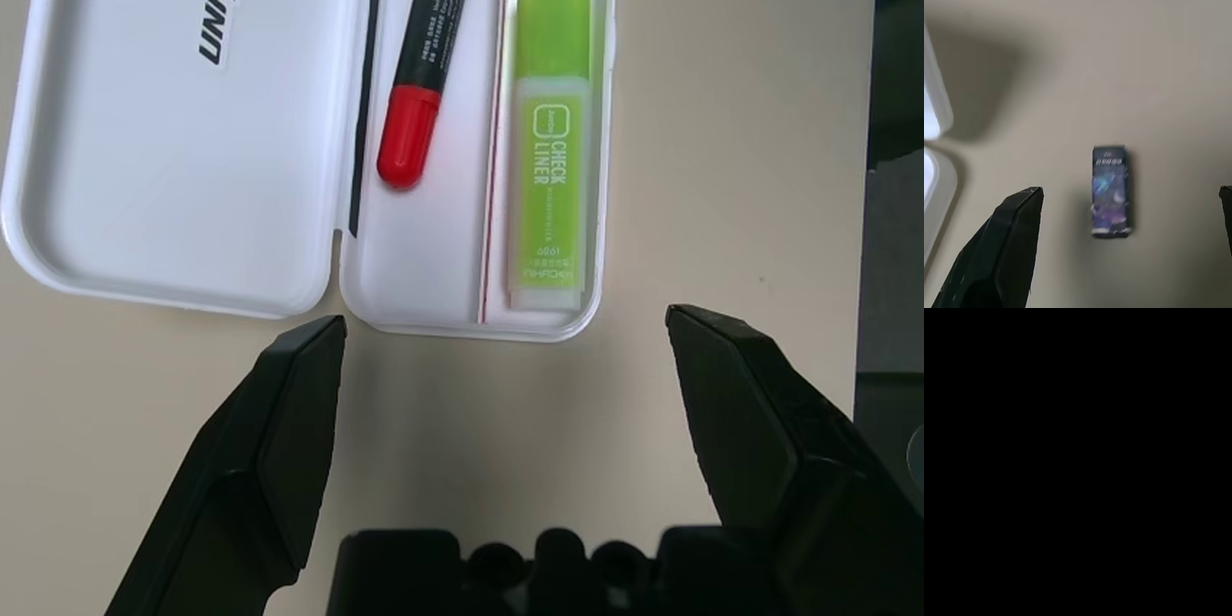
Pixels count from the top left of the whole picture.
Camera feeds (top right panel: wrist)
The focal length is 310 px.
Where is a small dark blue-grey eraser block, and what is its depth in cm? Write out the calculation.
Location: (1112, 191)
Endpoints: (1111, 145), (1111, 237)
Apparent size = 237 - 145 = 92 px
Actual size ≈ 4.4 cm
Depth = focal length · actual size / apparent size = 310 · 4.4 / 92 = 14.8 cm
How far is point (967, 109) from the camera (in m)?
0.170
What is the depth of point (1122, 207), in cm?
14.3
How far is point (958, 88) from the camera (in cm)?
17.3
